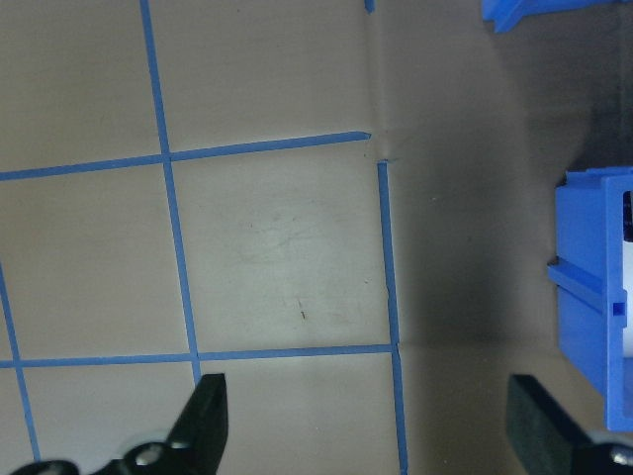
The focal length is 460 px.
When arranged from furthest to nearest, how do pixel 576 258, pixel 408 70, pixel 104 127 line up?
pixel 104 127 → pixel 408 70 → pixel 576 258

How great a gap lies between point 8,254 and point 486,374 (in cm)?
59.2

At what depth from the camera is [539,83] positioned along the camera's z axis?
45.8cm

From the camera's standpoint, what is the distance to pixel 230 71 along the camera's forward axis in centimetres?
49.8

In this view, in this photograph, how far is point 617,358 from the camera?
1.191ft

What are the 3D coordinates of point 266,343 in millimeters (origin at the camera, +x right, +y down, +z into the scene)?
(-64, 125, 541)

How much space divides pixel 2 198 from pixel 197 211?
0.250 meters

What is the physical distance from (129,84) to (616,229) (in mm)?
503

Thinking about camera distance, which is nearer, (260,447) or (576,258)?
(576,258)

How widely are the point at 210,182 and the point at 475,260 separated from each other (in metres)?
0.306

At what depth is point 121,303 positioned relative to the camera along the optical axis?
55.9 centimetres

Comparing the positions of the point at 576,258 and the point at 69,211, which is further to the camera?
the point at 69,211

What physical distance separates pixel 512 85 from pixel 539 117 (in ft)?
0.138

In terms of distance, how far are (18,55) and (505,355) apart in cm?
65.1

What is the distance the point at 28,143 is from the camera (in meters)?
0.542

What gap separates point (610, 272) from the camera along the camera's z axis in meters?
0.359

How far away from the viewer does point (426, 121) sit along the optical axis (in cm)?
47.9

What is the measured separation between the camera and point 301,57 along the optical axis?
48.6 cm

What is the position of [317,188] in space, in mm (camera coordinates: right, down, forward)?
(-3, -55, 505)

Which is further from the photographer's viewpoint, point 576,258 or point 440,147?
point 440,147

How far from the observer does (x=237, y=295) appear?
537mm

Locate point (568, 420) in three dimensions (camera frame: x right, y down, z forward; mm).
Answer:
(62, 45, 114)

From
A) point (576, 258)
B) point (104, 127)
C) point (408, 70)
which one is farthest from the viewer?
point (104, 127)
